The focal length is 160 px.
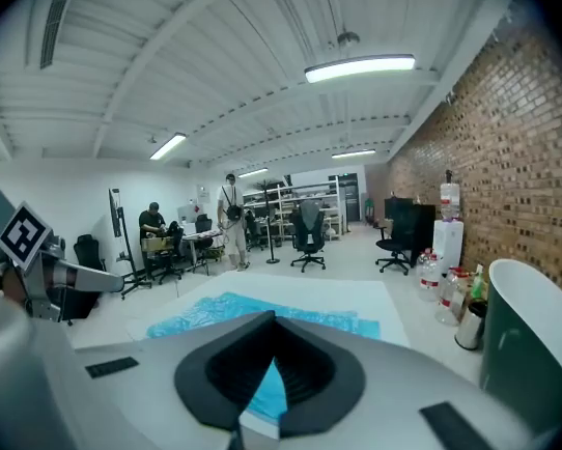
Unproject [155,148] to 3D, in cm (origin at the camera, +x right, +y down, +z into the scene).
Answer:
(-282.9, -180.2, 275.5)

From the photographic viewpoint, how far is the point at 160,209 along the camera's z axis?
10.424 ft

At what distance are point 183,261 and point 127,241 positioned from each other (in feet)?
5.08

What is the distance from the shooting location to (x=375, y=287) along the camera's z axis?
0.52 meters

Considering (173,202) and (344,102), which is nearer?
(344,102)

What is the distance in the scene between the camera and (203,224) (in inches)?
137.83

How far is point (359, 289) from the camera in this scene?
524mm

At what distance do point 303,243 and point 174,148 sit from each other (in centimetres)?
352.1

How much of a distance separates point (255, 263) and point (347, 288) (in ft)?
9.09

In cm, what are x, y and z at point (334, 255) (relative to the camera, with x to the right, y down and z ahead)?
(114.5, 64.3, 320.2)

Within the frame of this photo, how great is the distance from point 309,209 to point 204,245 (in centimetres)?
251.9

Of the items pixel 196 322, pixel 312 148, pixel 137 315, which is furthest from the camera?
pixel 312 148

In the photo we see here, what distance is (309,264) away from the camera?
279.3 centimetres

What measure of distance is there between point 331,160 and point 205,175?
13.152 ft

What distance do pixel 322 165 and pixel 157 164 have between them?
15.776 ft

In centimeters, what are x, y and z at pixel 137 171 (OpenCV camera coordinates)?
(-328.4, -130.7, 270.2)

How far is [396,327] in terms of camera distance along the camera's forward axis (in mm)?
305

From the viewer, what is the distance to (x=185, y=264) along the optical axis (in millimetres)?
3116

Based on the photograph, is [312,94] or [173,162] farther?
[173,162]

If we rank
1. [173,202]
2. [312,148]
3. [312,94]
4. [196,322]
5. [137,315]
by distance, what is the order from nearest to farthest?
[196,322], [137,315], [312,94], [173,202], [312,148]

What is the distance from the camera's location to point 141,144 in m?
2.38

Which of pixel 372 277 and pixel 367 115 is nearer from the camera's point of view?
pixel 372 277

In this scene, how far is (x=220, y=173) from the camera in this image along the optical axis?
4999 millimetres
